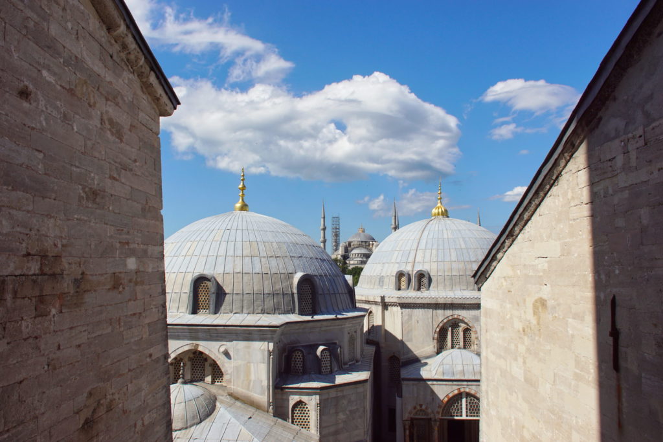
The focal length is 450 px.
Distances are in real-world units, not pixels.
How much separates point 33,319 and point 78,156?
4.28ft

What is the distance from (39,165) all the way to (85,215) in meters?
0.61

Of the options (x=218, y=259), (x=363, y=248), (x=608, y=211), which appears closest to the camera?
(x=608, y=211)

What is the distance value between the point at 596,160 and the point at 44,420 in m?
5.41

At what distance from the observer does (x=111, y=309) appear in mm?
3971

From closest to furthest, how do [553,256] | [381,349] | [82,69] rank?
1. [82,69]
2. [553,256]
3. [381,349]

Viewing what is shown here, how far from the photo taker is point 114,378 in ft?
13.0

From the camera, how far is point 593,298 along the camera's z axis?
4.65 metres

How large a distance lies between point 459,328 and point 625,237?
15760 mm

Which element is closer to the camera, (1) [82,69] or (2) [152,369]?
(1) [82,69]

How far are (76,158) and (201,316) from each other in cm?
1032

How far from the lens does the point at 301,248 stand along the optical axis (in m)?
15.9

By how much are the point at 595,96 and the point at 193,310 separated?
11.8 m

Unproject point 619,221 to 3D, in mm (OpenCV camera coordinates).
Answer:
(2726, 0, 4207)

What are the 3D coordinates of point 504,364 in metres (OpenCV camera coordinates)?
(2.63, 2.18, 6.75)

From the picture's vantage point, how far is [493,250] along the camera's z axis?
22.9ft

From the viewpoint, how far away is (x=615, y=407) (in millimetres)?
4324

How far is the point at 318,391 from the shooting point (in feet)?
40.7

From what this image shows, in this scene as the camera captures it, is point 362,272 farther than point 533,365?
Yes

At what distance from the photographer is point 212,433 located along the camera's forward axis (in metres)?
10.5

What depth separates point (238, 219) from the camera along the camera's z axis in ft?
53.5

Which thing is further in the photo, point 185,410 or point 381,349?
point 381,349

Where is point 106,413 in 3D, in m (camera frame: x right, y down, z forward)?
(-1.93, 1.66, 3.82)
